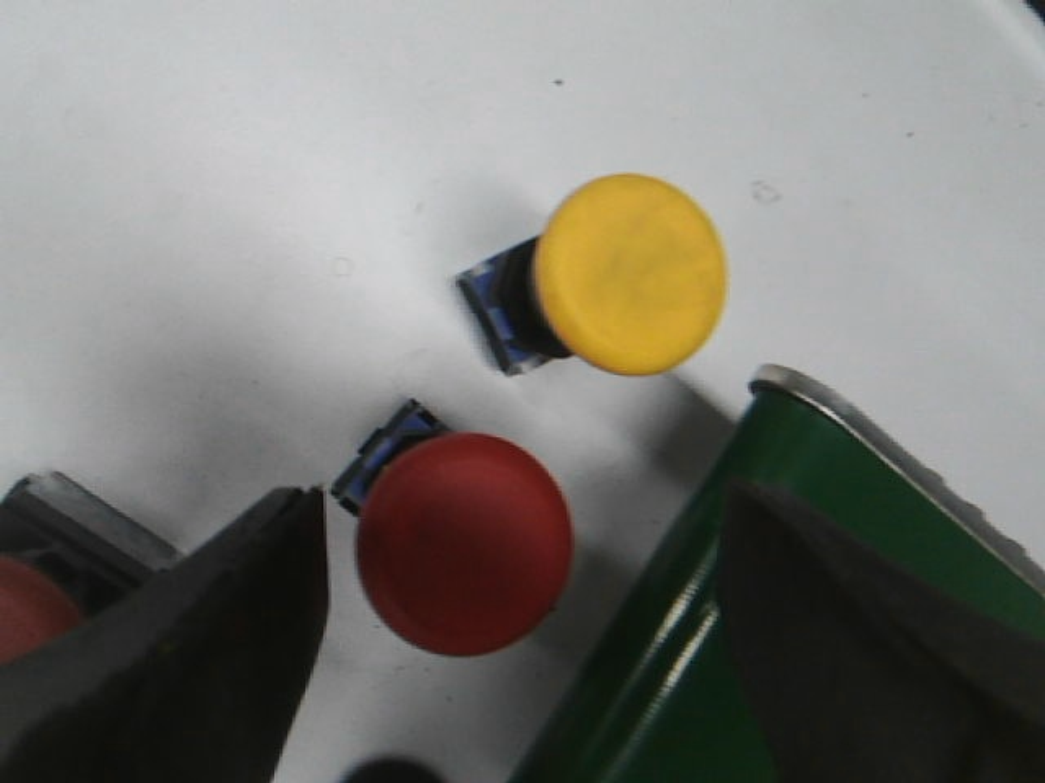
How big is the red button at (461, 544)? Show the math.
Real size ≈ 3.8 cm
Endpoints: (368, 591), (561, 495)
Size in pixels = √((561 - 368)² + (591 - 495)²) = 216 px
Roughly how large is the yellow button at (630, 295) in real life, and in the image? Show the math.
Real size ≈ 3.8 cm
Endpoints: (630, 175), (630, 374)
Size in pixels = 374 - 175 = 199 px
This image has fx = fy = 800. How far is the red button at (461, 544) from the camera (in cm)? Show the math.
Depth = focal length · real size / size in pixels = 800 · 3.8 / 216 = 14.1 cm
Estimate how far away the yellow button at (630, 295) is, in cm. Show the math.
Depth = focal length · real size / size in pixels = 800 · 3.8 / 199 = 15.3 cm
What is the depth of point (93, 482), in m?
0.194
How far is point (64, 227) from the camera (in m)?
0.192
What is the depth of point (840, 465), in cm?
16.6
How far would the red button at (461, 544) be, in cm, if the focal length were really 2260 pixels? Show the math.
Depth = focal length · real size / size in pixels = 2260 · 3.8 / 216 = 39.8 cm
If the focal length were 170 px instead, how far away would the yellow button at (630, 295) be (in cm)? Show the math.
Depth = focal length · real size / size in pixels = 170 · 3.8 / 199 = 3.2 cm
